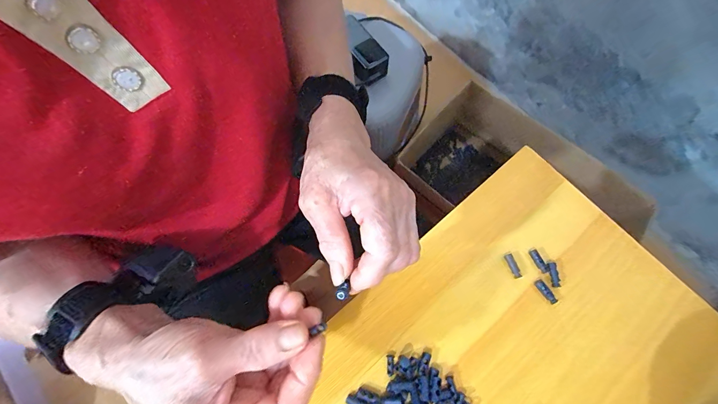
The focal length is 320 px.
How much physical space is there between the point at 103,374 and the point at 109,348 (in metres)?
0.01

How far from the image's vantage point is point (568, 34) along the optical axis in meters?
0.72

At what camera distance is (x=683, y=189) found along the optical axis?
0.74 m

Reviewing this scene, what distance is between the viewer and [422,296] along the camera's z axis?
30.6 centimetres

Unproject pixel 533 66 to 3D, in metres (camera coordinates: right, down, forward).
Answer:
(0.459, -0.355, 0.837)

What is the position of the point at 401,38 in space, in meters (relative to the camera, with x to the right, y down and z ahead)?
(0.088, -0.337, 0.656)

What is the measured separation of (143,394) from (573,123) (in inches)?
39.64

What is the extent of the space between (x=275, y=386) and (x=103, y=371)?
0.10m

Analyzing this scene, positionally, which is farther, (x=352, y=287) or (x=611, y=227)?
(x=611, y=227)

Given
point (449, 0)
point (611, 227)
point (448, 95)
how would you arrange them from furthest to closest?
point (448, 95) > point (449, 0) > point (611, 227)

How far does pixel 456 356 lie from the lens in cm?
28.7

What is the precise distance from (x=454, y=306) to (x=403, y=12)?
1.02 meters

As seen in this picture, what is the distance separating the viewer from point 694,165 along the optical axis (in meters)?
0.70

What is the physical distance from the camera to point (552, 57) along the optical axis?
2.580 ft

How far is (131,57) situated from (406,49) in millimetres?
594

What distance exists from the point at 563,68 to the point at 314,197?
84.5 cm

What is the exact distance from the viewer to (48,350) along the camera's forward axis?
8.01 inches

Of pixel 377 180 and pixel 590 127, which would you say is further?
pixel 590 127

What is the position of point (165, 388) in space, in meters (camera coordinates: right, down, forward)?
(-0.102, 0.099, 0.169)

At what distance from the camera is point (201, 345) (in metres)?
0.18

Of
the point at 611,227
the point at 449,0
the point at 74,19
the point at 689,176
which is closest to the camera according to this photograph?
the point at 74,19

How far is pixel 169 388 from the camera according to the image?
0.552 ft

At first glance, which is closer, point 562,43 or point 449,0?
point 562,43
